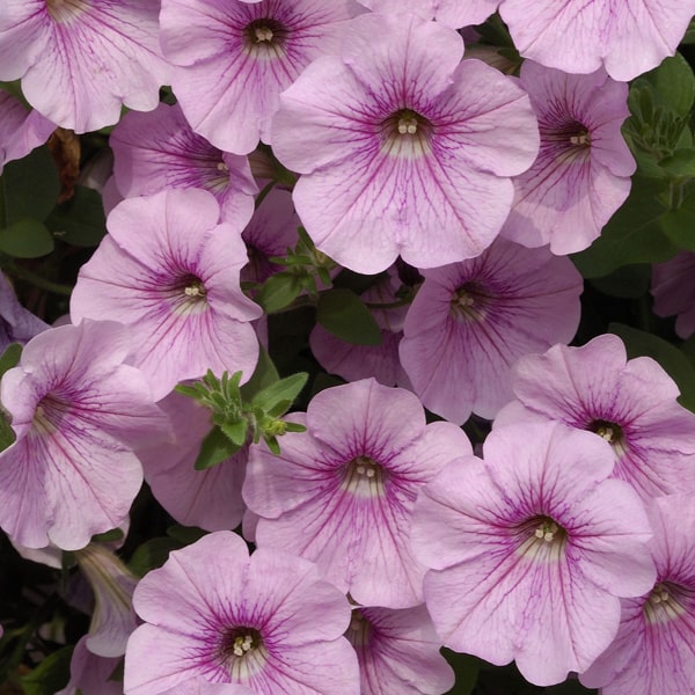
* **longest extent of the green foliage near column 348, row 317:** 0.020 meters
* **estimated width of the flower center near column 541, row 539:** 0.012 meters
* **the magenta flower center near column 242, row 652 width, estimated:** 0.012 meters
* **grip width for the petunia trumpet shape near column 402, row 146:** 0.061 meters
